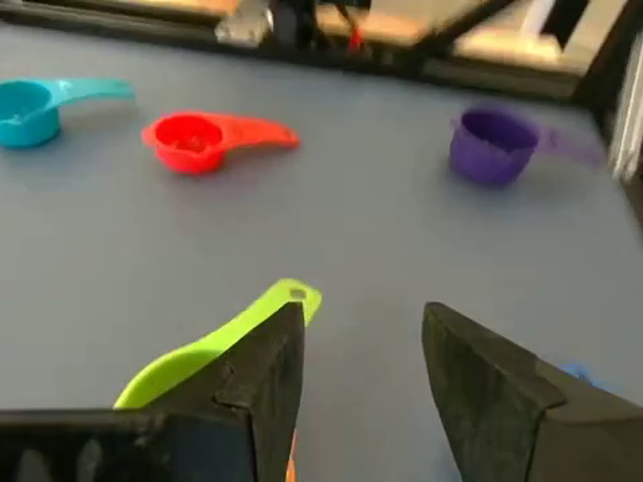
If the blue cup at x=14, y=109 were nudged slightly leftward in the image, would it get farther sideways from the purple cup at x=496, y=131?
yes
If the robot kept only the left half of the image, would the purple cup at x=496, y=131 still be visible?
no
